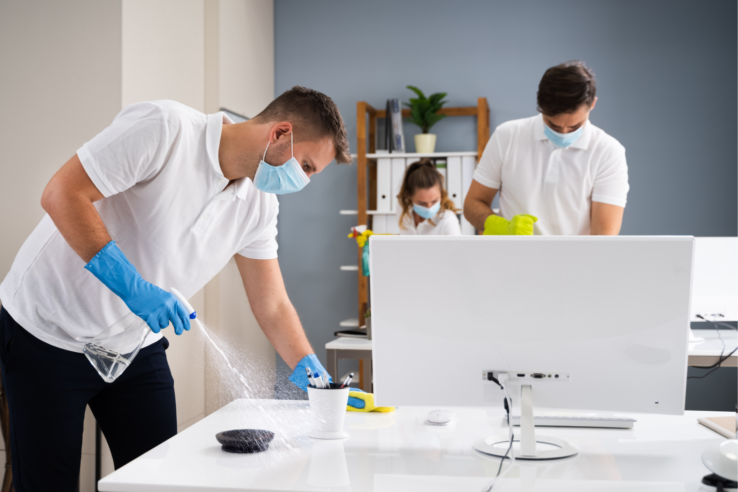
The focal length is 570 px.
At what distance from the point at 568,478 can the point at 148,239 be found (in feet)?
3.37

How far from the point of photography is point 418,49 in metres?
3.82

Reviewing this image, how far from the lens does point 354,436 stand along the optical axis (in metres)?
1.16

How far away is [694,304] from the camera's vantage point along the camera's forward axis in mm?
2441

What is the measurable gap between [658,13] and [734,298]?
2.03m

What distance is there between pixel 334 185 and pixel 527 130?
202 centimetres

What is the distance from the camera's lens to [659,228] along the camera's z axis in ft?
11.8

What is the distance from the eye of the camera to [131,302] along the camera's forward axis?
1154 millimetres

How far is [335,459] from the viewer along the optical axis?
1.01 meters

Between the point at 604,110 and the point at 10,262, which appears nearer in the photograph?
the point at 10,262

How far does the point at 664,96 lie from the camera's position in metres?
3.56

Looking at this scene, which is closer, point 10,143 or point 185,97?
point 10,143

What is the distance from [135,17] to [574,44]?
2601 millimetres

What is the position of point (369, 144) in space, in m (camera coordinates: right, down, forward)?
(0.00, -0.68, 3.80)

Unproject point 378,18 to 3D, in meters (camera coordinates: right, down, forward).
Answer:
(0.06, -1.53, 3.85)

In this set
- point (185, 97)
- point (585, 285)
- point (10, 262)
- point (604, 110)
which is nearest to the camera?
point (585, 285)

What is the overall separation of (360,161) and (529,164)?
1698mm

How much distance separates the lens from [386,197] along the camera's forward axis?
362 centimetres

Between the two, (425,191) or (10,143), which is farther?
(425,191)

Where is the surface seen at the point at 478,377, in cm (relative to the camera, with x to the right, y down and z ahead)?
(19, 23, 102)

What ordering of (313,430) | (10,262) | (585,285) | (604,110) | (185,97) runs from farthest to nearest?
(604,110) → (185,97) → (10,262) → (313,430) → (585,285)

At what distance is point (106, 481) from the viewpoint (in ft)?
2.97

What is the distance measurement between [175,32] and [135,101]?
21.7 inches
